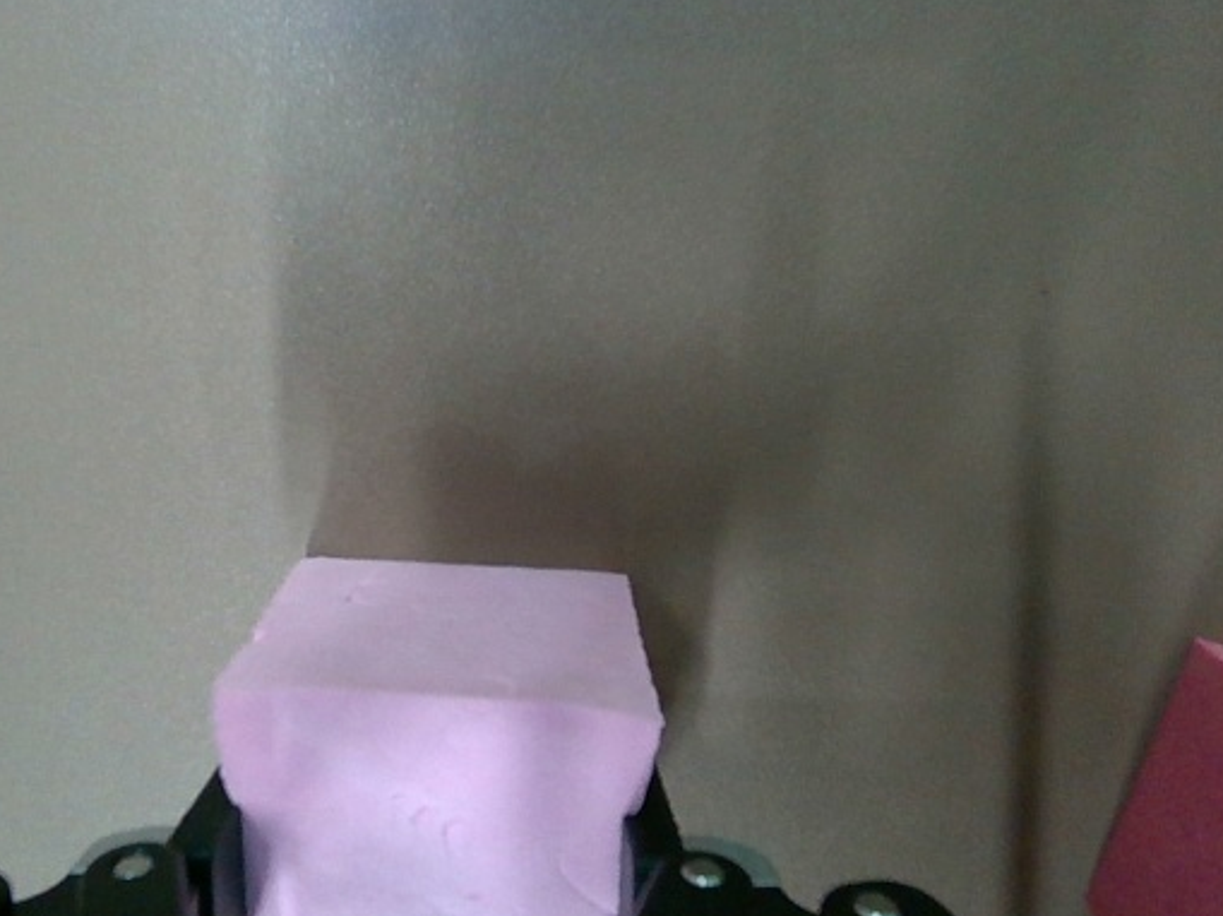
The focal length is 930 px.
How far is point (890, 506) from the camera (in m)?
0.172
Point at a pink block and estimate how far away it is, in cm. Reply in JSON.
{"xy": [1178, 873], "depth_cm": 16.0}
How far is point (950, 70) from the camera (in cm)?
15.5
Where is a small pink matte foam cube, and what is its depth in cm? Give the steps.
Pixel: (436, 729)
Edge pixels: (229, 793), (640, 793)
Size in pixels = 640 - 229 = 411 px
Actual size ≈ 5.8 cm
Depth = focal length * actual size / size in pixels = 930 * 5.8 / 411 = 13.1 cm
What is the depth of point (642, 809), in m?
0.133
